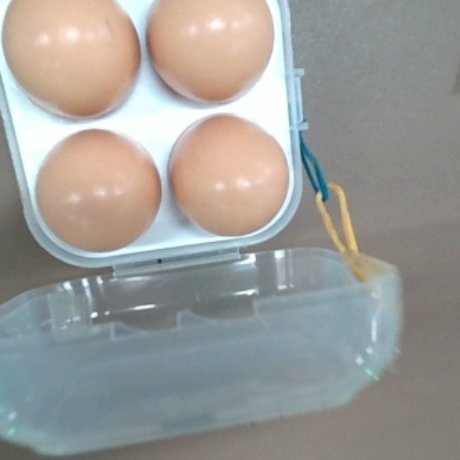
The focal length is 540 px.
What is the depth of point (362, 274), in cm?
13.8
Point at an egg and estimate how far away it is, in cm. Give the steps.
Pixel: (71, 46)
Edge pixels: (3, 45), (139, 45)
Apparent size = 139 - 3 = 136 px
Actual size ~ 4.1 cm
Distance = focal length * actual size / apparent size = 540 * 4.1 / 136 = 16.3 cm
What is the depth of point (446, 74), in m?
0.234
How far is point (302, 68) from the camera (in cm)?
22.3
